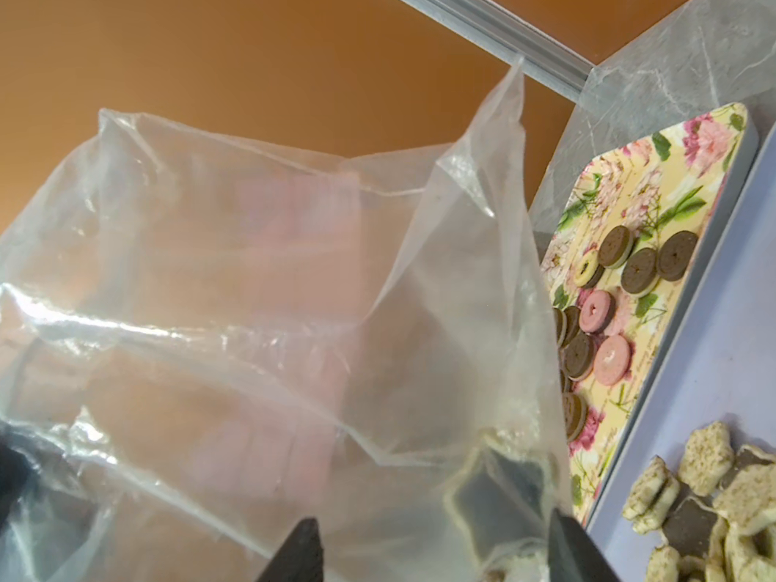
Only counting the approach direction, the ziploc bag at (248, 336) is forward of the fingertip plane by 0.028 m.
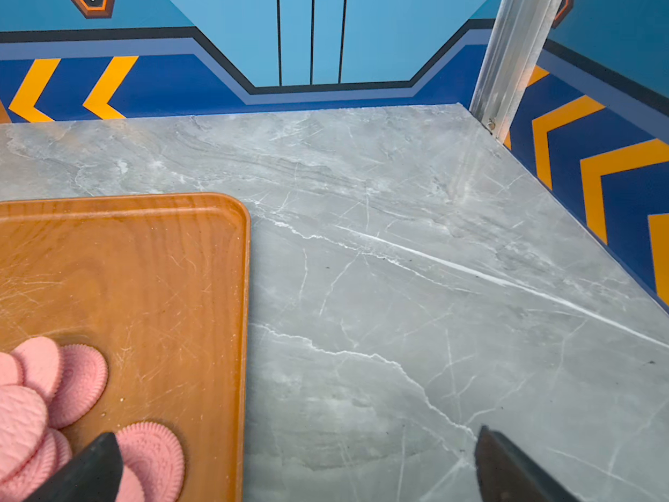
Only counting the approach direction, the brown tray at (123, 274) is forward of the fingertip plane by 0.144 m.
